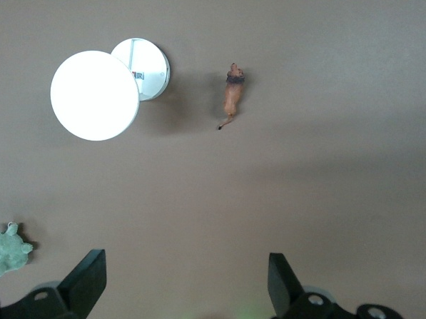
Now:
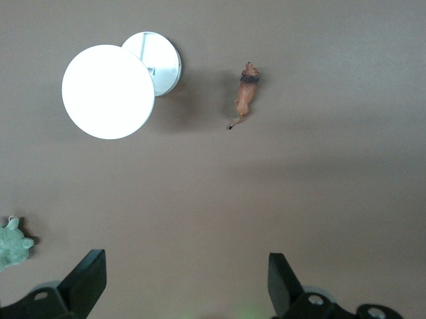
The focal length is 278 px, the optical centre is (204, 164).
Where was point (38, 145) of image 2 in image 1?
[34, 151]
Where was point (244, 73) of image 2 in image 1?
[229, 74]
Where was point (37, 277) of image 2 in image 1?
[37, 282]
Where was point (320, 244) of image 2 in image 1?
[314, 240]
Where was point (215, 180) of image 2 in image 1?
[207, 180]
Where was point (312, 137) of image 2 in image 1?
[301, 134]
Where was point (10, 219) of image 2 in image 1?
[9, 225]
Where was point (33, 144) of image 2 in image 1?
[29, 151]
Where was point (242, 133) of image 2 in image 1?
[232, 133]
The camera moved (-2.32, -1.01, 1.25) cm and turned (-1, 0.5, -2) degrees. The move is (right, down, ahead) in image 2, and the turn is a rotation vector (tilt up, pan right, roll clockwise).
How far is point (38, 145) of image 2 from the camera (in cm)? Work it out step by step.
Match in image 1: (34, 151)
Lens distortion: small
Corrected for the turn = (34, 151) rotated by (1, -0.5, 2) degrees = (31, 140)
Disparity in x = 31 − 38 = -7 px, too small to triangulate
Depth ≈ 60.3 cm
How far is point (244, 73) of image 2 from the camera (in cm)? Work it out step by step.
Match in image 1: (229, 74)
Lens distortion: small
Corrected for the turn = (229, 74) rotated by (1, -0.5, 2) degrees = (230, 70)
Disparity in x = 230 − 244 = -14 px
Pixels from centre = 230 − 204 = 26 px
Depth = (focal length × move right − pixels from centre × move ahead) ÷ disparity = (278 × (-2.32) − 26 × 1.25) ÷ (-14) = (-644.96 − 32.5) ÷ (-14) = -677.46 ÷ (-14) = 48.4 cm
